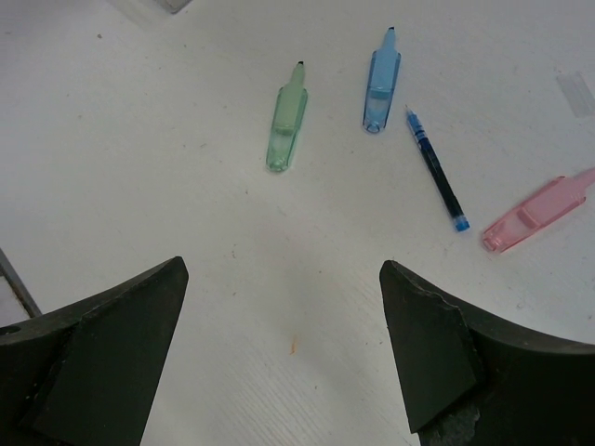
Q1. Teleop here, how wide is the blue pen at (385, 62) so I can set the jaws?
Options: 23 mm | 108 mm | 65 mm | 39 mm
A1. 23 mm

